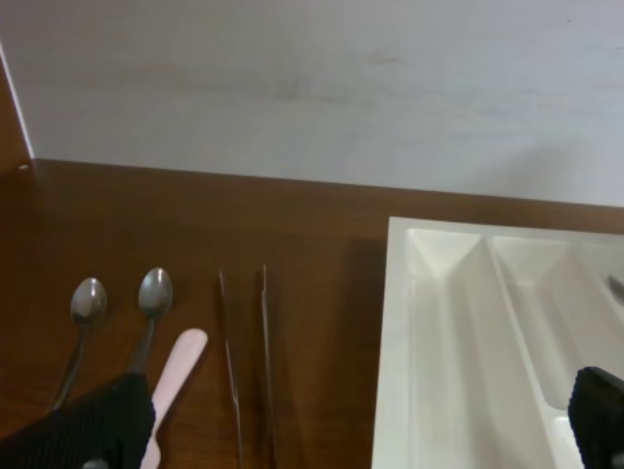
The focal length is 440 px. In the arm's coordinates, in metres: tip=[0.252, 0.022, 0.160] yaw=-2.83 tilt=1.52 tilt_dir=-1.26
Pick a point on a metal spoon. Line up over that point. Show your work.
Metal spoon: at (89, 296)
Spot straight below the gripper: below the image
Offset right in the image ≈ -0.219 m
Offset up in the image ≈ 0.224 m
Image right, in the arm's axes = (cos(yaw), sin(yaw)) = (cos(-2.83), sin(-2.83)) = (-0.952, -0.307)
Image up, in the arm's axes = (-sin(yaw), cos(yaw)) = (0.307, -0.952)
Move = offset right × image right + offset up × image up = -0.219 × (-0.952, -0.307) + 0.224 × (0.307, -0.952) = (0.277, -0.146) m
Goal = tip + move = (0.252, 0.022) + (0.277, -0.146) = (0.529, -0.124) m
Length of the move = √(0.277² + (-0.146)²) = 0.313 m
Lined up already (within 0.02 m)? 0.313 ≥ 0.02, so no
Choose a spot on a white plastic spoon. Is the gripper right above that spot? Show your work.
White plastic spoon: at (190, 345)
Spot straight below the gripper: below the image
Offset right in the image ≈ -0.124 m
Offset up in the image ≈ 0.184 m
Image right, in the arm's axes = (cos(yaw), sin(yaw)) = (cos(-2.83), sin(-2.83)) = (-0.952, -0.307)
Image up, in the arm's axes = (-sin(yaw), cos(yaw)) = (0.307, -0.952)
Move = offset right × image right + offset up × image up = -0.124 × (-0.952, -0.307) + 0.184 × (0.307, -0.952) = (0.175, -0.137) m
Goal = tip + move = (0.252, 0.022) + (0.175, -0.137) = (0.427, -0.115) m
Length of the move = √(0.175² + (-0.137)²) = 0.222 m
Lined up (within 0.02 m)? 0.222 ≥ 0.02, so no
